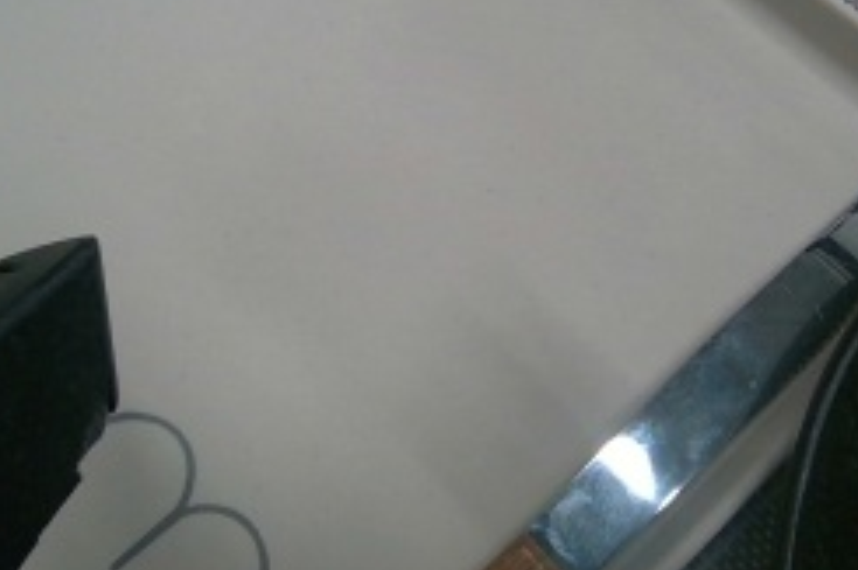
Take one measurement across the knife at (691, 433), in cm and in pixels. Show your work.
Real span: about 1.5 cm
Endpoints: (654, 396), (715, 457)
Apparent span = sqrt((715 - 654)^2 + (457 - 396)^2) = 86 px
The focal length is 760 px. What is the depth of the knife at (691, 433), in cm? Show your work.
Depth = focal length * real span / apparent span = 760 * 1.5 / 86 = 13.3 cm
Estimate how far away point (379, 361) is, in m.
0.149
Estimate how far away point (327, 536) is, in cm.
13.7
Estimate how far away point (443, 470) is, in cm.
14.1
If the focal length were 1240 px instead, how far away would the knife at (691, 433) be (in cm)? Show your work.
Depth = focal length * real span / apparent span = 1240 * 1.5 / 86 = 21.6 cm
